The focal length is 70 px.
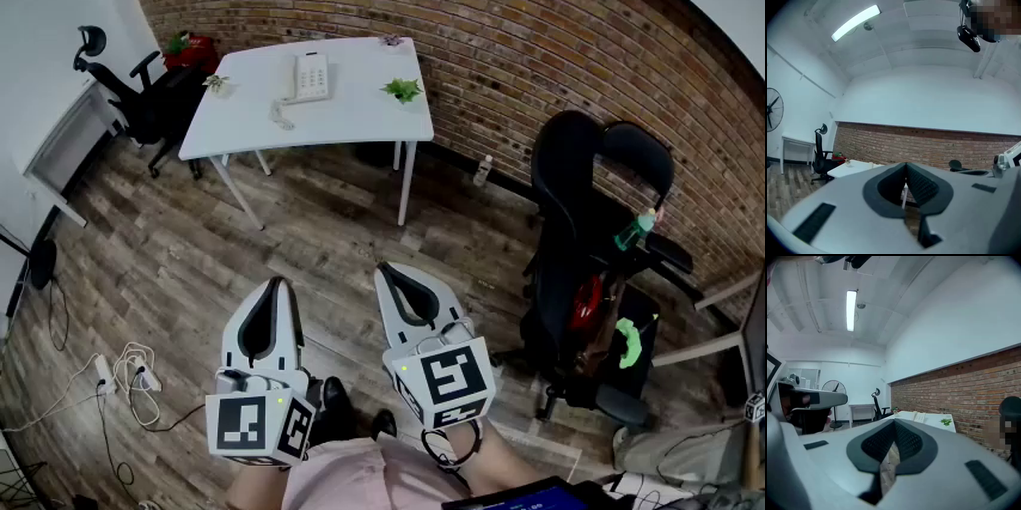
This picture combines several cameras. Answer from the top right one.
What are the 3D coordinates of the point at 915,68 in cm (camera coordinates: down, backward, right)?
(-144.1, -149.5, 48.4)

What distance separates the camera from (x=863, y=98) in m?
1.77

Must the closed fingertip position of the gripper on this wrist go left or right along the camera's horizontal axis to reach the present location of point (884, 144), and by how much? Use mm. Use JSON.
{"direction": "left", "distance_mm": 198}

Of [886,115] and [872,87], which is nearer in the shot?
[886,115]

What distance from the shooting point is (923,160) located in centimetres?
108.0

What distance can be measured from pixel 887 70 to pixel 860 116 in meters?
1.43

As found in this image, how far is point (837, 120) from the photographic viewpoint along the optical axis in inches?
77.56

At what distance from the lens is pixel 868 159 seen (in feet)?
4.68

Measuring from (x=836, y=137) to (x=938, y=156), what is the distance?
2.60 metres

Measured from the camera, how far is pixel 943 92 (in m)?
1.11

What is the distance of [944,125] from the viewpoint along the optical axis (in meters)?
0.98

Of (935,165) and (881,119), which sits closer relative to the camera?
(935,165)

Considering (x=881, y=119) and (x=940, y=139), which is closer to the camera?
(x=940, y=139)

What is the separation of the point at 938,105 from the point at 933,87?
0.42m

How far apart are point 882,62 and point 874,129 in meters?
1.81

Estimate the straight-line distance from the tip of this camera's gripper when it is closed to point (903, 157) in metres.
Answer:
1.20

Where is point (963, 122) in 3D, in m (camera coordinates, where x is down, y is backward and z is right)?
(-0.065, -0.869, 1.069)

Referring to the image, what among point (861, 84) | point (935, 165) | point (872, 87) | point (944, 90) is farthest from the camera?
point (861, 84)

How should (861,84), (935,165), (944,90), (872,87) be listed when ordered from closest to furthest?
(935,165), (944,90), (872,87), (861,84)

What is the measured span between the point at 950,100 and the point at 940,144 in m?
0.78

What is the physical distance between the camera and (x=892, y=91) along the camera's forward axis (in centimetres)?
149.5

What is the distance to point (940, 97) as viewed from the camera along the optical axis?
1.10 meters

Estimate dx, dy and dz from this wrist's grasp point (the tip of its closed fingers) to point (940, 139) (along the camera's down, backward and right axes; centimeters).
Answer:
(15.8, -96.5, 71.8)

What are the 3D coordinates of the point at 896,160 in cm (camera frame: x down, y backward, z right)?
(58.5, -122.7, 3.8)

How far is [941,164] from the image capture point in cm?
95.9

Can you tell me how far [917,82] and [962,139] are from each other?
138.3cm

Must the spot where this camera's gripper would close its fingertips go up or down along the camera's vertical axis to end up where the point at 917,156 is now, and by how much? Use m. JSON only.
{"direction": "down", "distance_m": 0.431}
